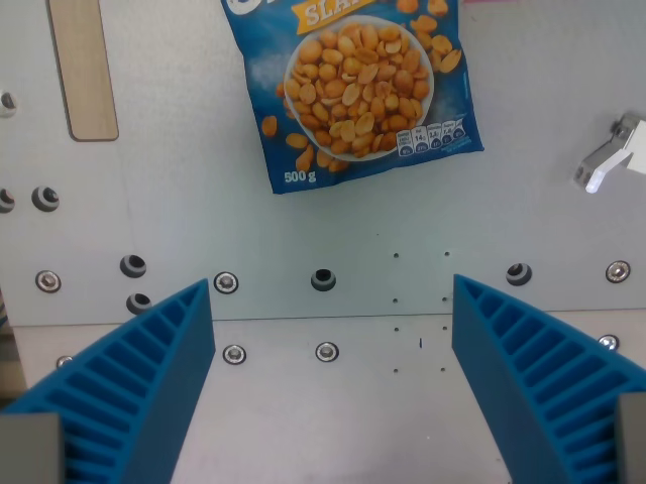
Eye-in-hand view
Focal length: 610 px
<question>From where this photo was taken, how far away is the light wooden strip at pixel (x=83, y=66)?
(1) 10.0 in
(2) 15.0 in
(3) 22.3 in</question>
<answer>(2)</answer>
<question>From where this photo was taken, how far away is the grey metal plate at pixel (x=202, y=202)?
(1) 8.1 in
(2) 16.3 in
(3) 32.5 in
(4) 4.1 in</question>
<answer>(2)</answer>
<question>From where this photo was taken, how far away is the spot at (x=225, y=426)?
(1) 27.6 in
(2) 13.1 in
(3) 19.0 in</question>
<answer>(3)</answer>
